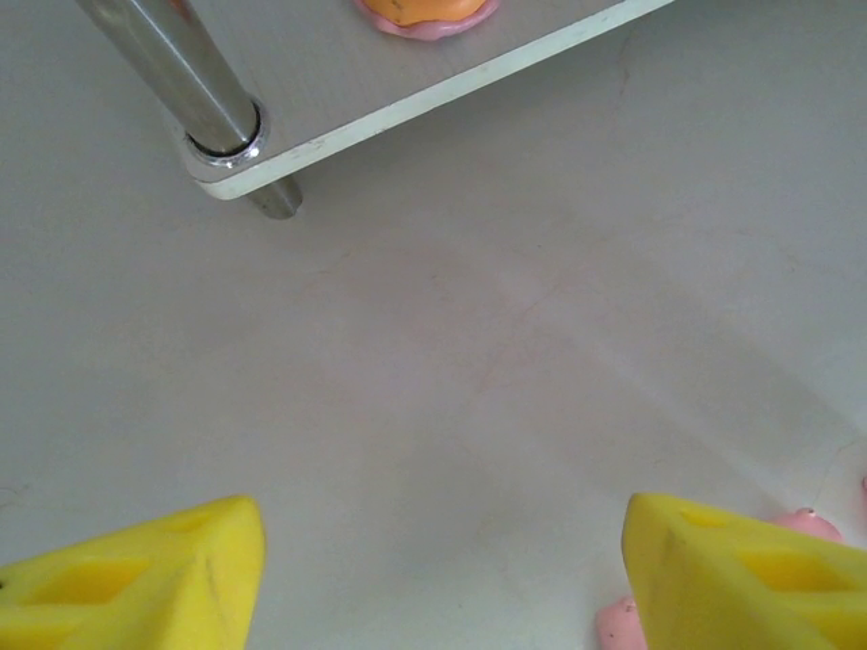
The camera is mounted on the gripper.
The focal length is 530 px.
Starting at the metal leg located at column 160, row 34 in the picture, which direction, left or right, leads horizontally to the pink toy located at column 431, row 30?
Answer: right
If the picture were mirrored vertically, on which side of the pink toy located at column 431, row 30 would the metal leg located at column 160, row 34 show up, right or left?
Answer: left
